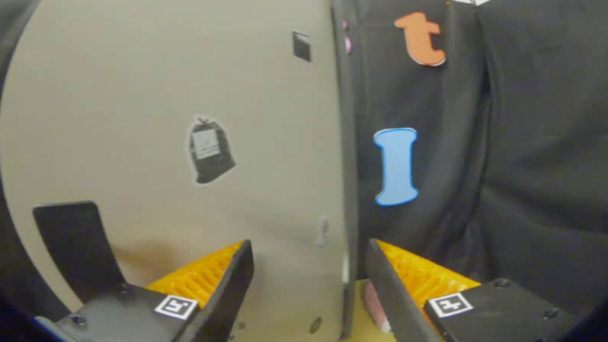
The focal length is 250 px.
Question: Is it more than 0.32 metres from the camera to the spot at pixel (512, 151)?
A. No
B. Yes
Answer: B. Yes

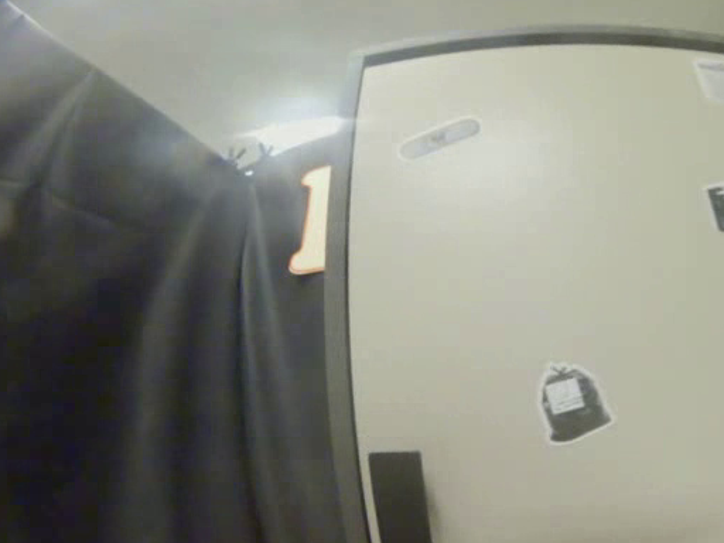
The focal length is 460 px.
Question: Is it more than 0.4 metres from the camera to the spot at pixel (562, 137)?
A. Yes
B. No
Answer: B. No

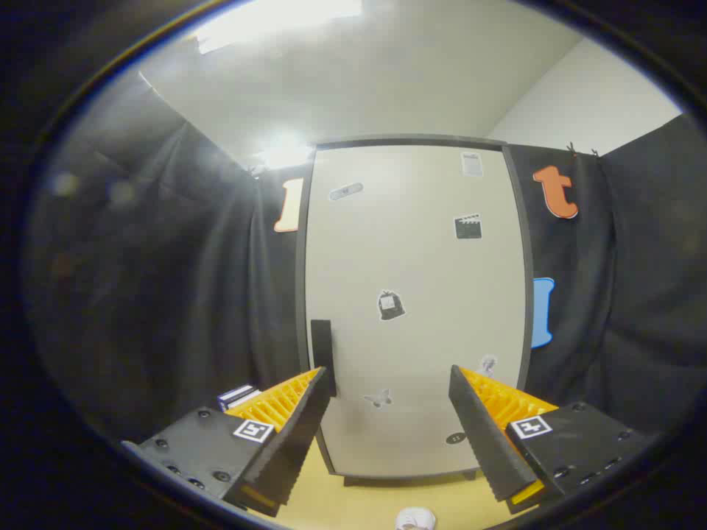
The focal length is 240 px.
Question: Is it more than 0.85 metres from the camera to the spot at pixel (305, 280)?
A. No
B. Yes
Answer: A. No

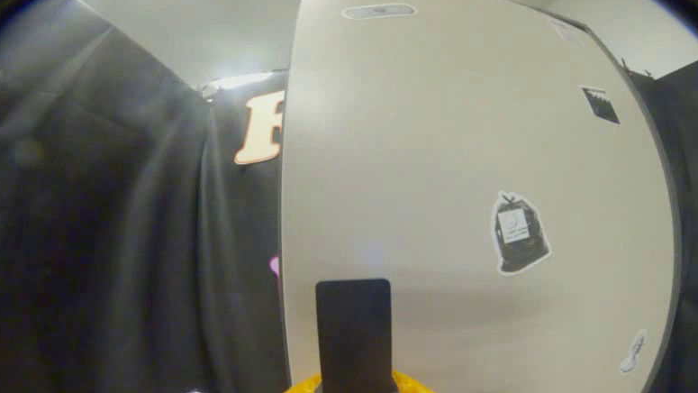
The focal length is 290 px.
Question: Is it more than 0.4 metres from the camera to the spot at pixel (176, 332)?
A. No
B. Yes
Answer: B. Yes

